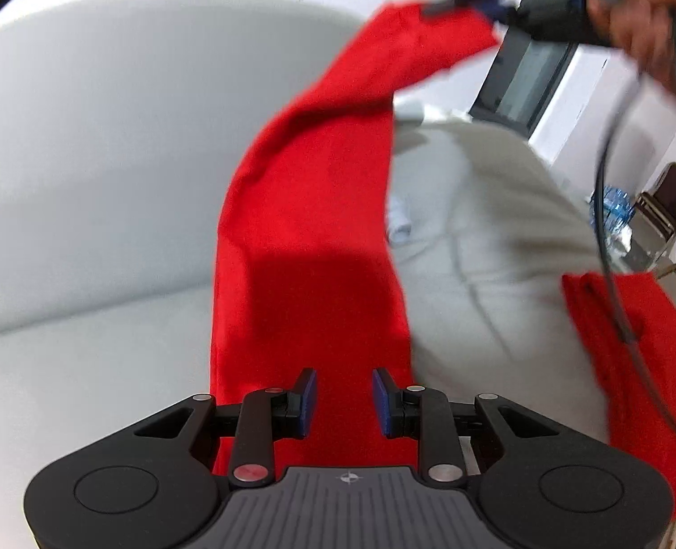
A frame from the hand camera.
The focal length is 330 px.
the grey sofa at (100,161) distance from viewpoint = 18.8 centimeters
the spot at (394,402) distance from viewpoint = 9.7 centimeters
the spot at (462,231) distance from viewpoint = 29.1 centimeters
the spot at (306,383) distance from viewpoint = 11.2 centimeters
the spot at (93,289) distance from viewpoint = 22.4 centimeters
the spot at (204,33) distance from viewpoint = 18.4 centimeters
